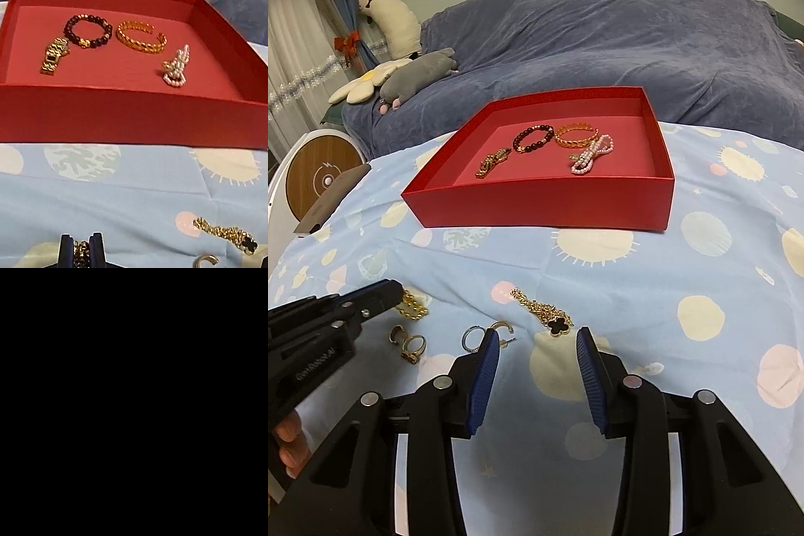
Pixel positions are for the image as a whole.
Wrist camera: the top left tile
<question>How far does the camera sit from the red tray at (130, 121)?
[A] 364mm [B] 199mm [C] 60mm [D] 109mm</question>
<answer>[B]</answer>
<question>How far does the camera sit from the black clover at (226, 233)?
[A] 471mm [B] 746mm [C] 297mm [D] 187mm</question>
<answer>[D]</answer>
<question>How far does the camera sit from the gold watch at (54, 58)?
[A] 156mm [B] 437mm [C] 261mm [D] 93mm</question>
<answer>[C]</answer>
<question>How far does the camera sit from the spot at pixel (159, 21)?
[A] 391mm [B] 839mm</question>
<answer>[A]</answer>
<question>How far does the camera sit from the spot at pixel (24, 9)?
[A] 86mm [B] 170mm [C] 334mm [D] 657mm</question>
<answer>[C]</answer>
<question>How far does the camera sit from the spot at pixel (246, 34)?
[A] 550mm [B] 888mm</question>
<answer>[B]</answer>
